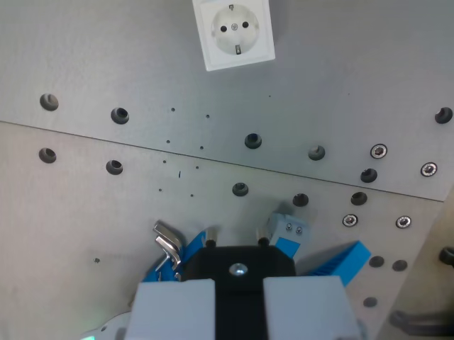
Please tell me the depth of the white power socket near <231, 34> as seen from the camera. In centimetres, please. ~37.3 centimetres
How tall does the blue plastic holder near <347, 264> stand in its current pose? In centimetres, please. ~2.7 centimetres
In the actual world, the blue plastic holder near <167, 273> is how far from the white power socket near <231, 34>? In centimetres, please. ~28.4 centimetres
